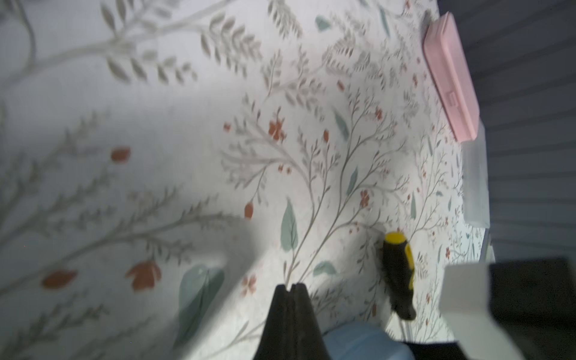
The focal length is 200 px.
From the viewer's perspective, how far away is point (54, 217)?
68 mm

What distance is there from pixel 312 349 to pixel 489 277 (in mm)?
77

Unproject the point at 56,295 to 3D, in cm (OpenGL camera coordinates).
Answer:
(-7.7, -3.6, -6.7)

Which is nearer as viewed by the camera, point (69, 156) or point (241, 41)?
point (69, 156)

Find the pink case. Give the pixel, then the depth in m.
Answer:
(450, 74), 0.310 m

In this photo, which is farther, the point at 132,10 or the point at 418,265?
the point at 418,265

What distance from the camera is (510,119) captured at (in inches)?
16.14

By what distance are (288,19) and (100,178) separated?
0.143 meters

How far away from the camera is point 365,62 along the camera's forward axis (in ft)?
0.663

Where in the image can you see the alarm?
(358, 341)

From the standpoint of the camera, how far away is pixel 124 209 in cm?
8.0

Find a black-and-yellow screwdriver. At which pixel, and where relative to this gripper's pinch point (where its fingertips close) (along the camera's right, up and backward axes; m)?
[399, 274], offset (0.099, -0.028, -0.083)

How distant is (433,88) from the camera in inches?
12.88

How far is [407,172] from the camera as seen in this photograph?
0.243 metres

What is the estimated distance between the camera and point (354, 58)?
0.190 metres

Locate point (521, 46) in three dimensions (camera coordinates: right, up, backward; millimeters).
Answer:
(423, 225, -363)

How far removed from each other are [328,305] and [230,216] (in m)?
0.097

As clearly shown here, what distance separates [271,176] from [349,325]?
118 mm

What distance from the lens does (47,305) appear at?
6.6 cm

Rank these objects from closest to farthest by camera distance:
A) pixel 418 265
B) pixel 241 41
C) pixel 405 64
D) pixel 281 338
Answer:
pixel 281 338 < pixel 241 41 < pixel 418 265 < pixel 405 64
